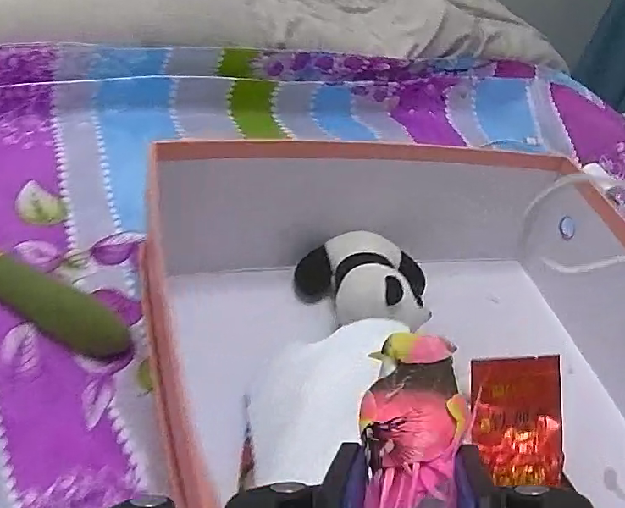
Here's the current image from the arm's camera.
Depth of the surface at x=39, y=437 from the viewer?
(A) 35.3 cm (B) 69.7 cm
A
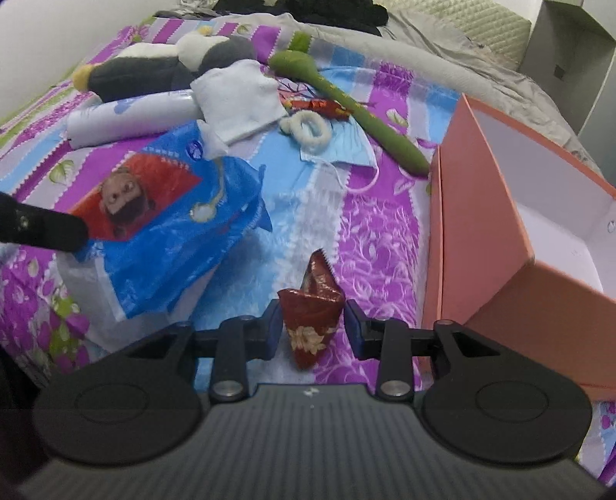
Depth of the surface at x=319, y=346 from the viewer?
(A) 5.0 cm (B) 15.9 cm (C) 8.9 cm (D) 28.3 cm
B
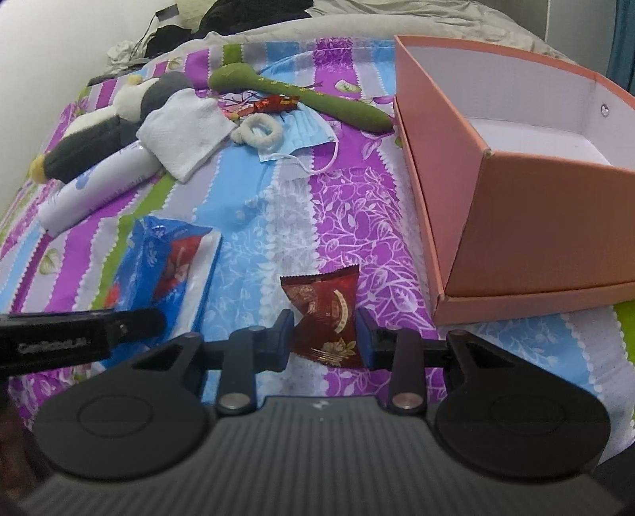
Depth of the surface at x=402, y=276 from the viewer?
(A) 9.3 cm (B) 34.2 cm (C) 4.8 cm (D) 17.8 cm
D
